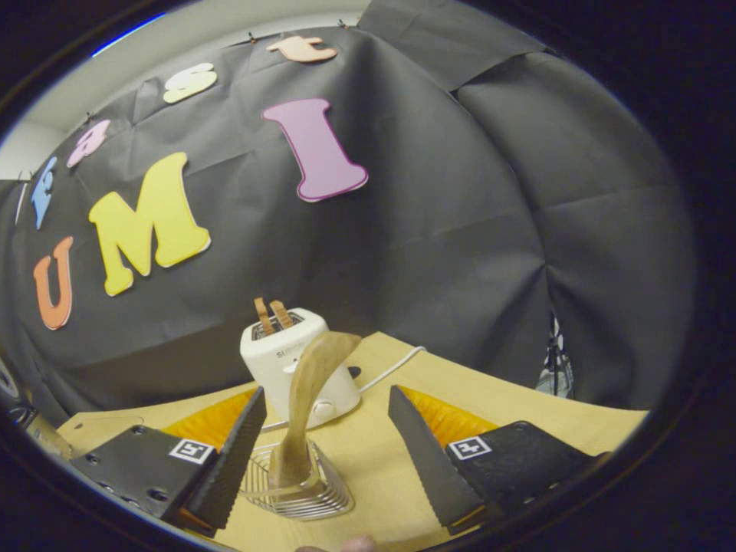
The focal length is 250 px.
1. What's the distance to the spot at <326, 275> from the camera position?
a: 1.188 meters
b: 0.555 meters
b
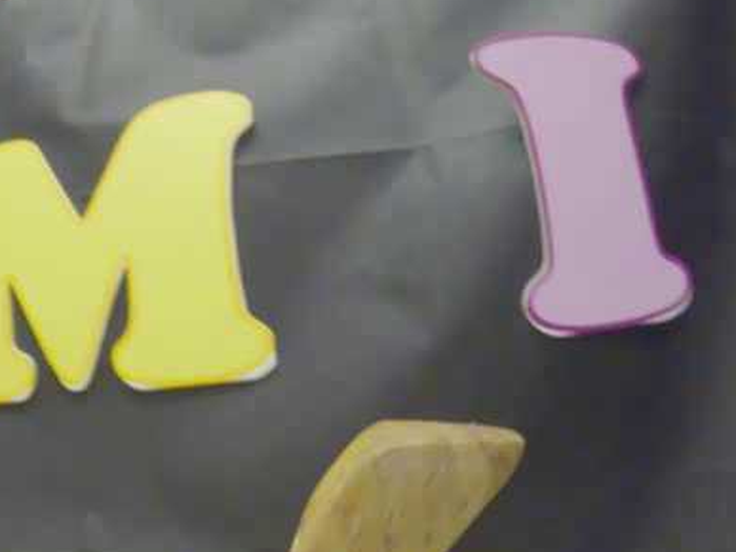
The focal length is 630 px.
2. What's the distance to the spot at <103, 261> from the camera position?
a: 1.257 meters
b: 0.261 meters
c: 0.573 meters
c
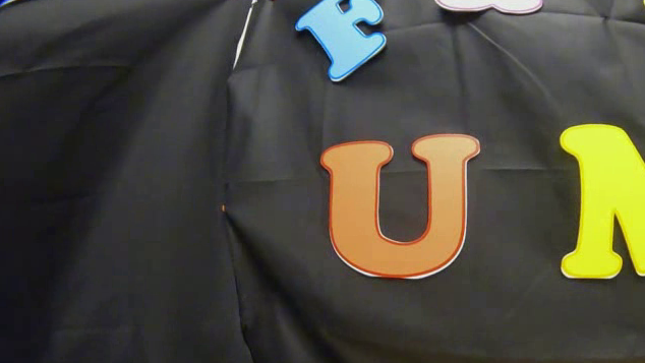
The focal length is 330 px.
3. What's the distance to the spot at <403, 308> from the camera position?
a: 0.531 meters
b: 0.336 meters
a
